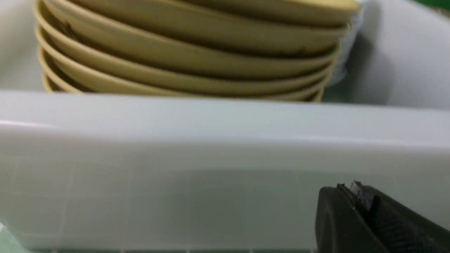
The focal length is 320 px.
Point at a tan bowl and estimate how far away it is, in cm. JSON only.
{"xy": [147, 47], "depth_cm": 14.0}
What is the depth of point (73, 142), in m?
0.106
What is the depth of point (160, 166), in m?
0.114
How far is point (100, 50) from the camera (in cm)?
14.8
